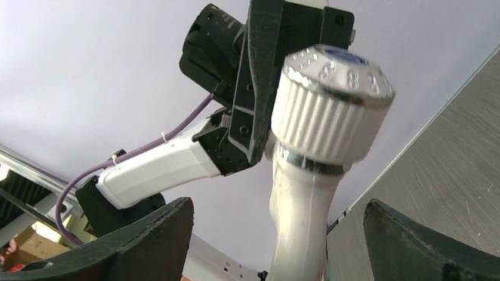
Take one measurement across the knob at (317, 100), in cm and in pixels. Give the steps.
True span ≈ 3.6 cm
Edge pixels: (278, 84), (379, 126)
Apparent span = √((379 − 278)² + (126 − 84)²) = 109 px
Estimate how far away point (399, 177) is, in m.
0.641
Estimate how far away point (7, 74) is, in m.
0.743
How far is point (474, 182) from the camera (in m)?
0.462
